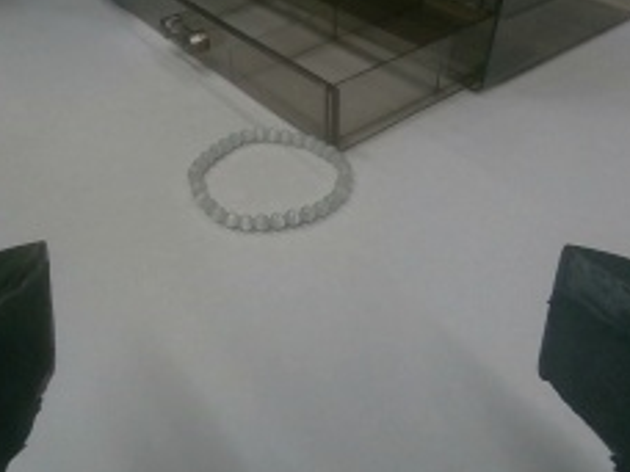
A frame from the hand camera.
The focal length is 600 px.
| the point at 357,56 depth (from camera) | 31.7 centimeters |
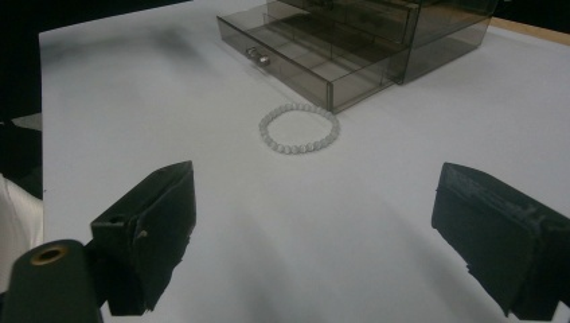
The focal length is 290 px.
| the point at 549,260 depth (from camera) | 6.0 centimeters |
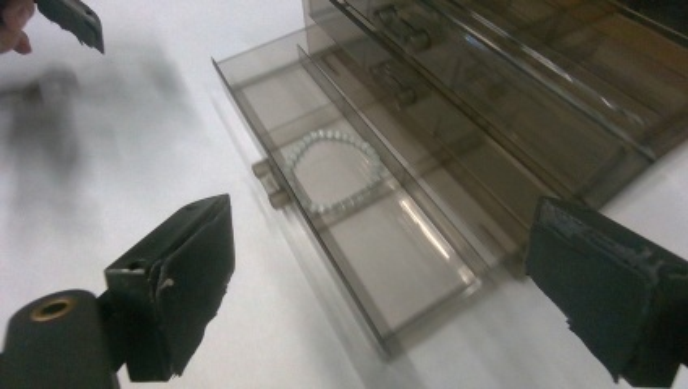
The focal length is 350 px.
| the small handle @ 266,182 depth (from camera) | 21.0 centimeters |
